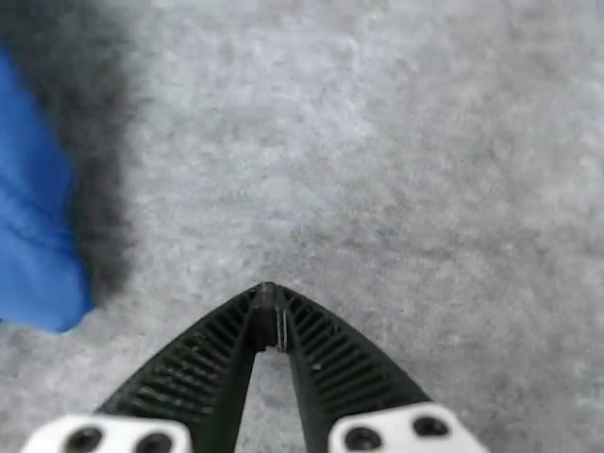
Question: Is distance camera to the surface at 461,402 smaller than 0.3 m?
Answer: yep

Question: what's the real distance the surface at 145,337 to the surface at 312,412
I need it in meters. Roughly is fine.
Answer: 0.07 m

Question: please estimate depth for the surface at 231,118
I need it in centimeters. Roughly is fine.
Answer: 13 cm

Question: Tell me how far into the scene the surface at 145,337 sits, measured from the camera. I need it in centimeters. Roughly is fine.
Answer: 13 cm

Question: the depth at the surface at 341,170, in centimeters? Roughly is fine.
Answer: 13 cm

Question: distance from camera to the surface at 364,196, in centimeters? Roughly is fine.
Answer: 13 cm

